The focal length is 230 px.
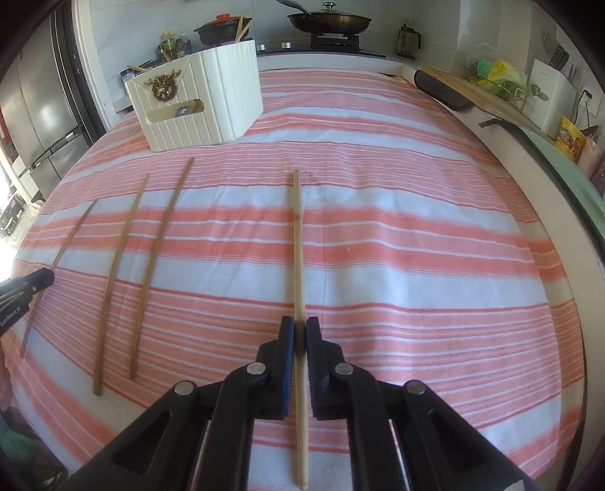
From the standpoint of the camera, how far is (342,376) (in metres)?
0.072

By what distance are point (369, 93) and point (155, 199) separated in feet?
1.352

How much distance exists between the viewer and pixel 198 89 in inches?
7.30

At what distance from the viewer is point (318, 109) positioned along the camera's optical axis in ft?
0.952

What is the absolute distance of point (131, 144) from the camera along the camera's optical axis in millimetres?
301

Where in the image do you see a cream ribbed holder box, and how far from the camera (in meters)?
[204,98], 0.196 meters

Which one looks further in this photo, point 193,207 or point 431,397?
point 193,207

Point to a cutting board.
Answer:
(487,96)

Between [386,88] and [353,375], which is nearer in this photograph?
[353,375]

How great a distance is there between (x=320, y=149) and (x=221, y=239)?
0.145 metres

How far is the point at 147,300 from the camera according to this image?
13.9 centimetres

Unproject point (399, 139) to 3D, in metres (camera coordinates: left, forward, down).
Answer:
(-0.126, 0.241, -0.151)

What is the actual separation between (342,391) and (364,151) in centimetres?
23.1

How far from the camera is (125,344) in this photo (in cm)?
12.0

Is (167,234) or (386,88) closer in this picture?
(167,234)

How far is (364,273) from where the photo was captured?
14.3 cm

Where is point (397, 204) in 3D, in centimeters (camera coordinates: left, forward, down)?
(-8.2, 17.7, -4.8)

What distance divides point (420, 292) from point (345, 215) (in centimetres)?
8.0

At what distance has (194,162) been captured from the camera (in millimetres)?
231
